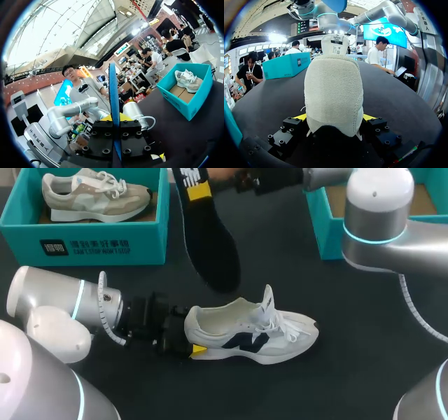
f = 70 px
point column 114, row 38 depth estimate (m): 5.75
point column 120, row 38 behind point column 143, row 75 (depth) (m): 3.77
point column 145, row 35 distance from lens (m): 4.79
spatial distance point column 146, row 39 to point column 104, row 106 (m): 6.36
